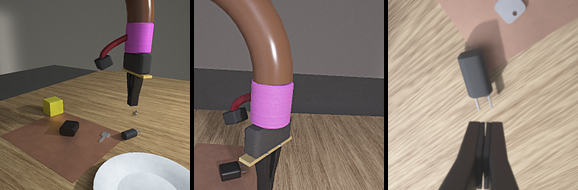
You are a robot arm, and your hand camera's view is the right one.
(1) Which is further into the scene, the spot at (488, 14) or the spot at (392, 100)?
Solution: spot at (392, 100)
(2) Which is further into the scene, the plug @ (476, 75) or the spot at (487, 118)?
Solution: spot at (487, 118)
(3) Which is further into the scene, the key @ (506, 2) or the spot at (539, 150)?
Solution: spot at (539, 150)
